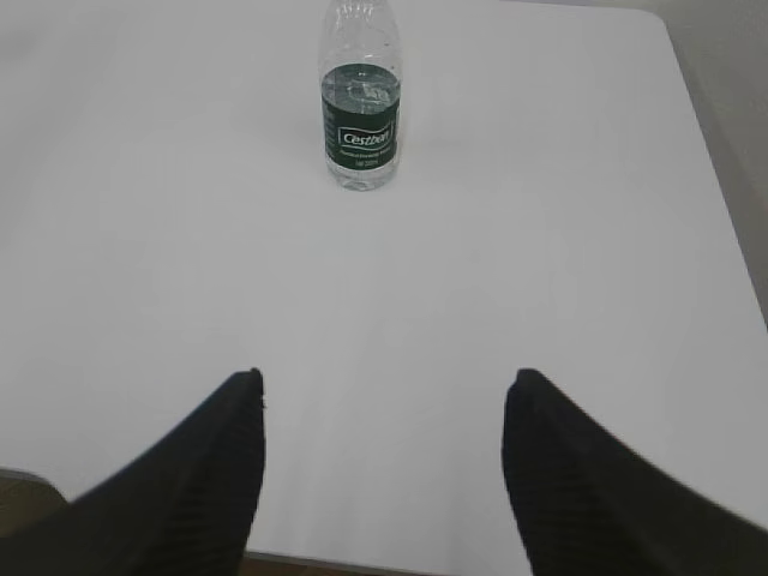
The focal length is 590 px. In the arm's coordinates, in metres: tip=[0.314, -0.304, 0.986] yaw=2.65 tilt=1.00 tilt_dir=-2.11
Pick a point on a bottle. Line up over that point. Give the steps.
Bottle: at (361, 60)
Going straight down, the gripper lands at: (348, 551)
Gap right in the picture: about 0.003 m
Gap up in the picture: about 0.289 m
Picture right, in the arm's axes = (cos(yaw), sin(yaw)) = (cos(2.65), sin(2.65)) = (-0.882, 0.472)
Picture up, in the arm's axes = (-sin(yaw), cos(yaw)) = (-0.472, -0.882)
Move = gap right * picture right + gap up * picture up = 0.003 * (-0.882, 0.472) + 0.289 * (-0.472, -0.882) = (-0.139, -0.253) m
Goal = tip + move = (0.314, -0.304) + (-0.139, -0.253) = (0.175, -0.557) m
Distance to move = sqrt((-0.139)^2 + (-0.253)^2) = 0.289 m
Lined up before moving (within 0.02 m)? 0.289 >= 0.02, so no
